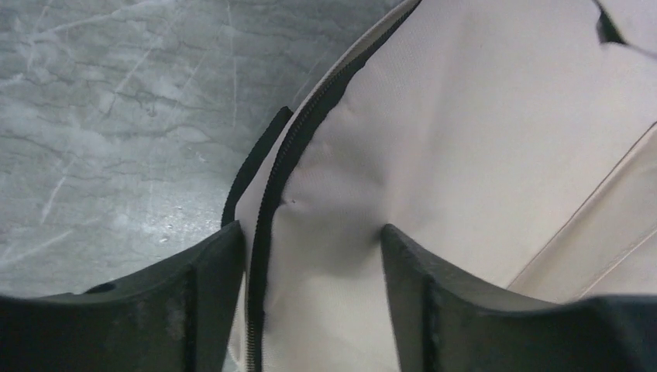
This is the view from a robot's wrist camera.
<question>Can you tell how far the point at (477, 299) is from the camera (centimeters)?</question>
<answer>Approx. 6.8 centimetres</answer>
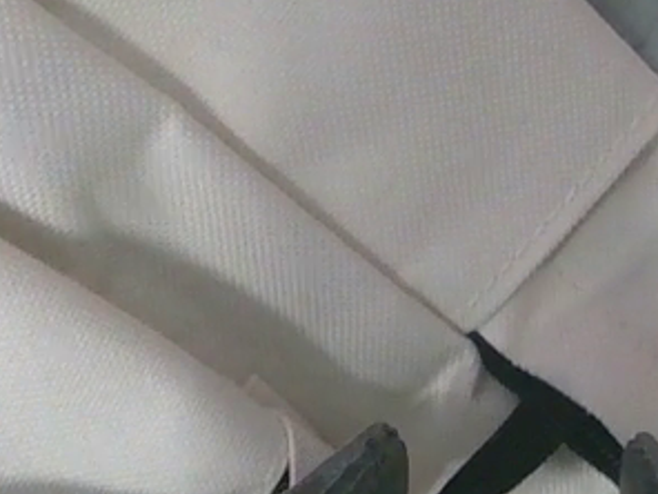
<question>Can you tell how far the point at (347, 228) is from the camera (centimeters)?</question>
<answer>Approx. 14.6 centimetres</answer>
